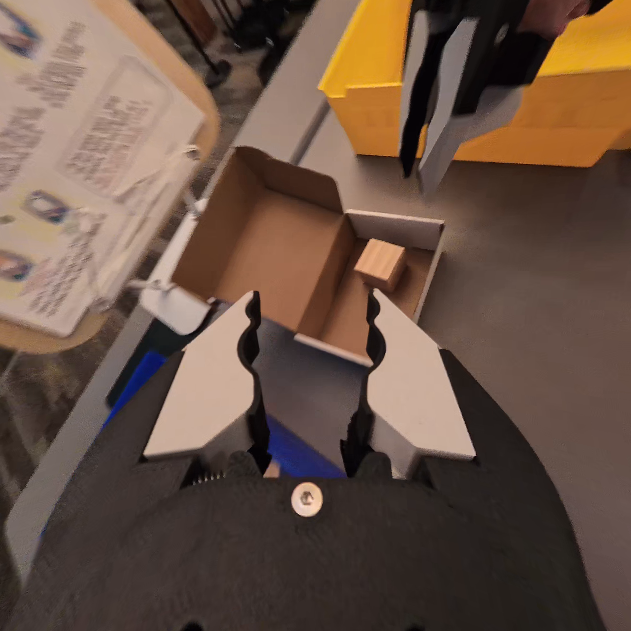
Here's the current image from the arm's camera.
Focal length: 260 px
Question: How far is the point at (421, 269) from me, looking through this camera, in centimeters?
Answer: Somewhere near 29.9cm.

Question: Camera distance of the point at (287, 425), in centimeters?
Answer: It's about 30.9cm away.

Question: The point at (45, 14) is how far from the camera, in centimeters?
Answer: Somewhere near 21.5cm.

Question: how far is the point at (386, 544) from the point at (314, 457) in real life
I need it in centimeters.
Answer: Just about 23.8cm.

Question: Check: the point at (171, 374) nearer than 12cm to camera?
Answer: yes

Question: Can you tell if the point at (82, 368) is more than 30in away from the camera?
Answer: yes

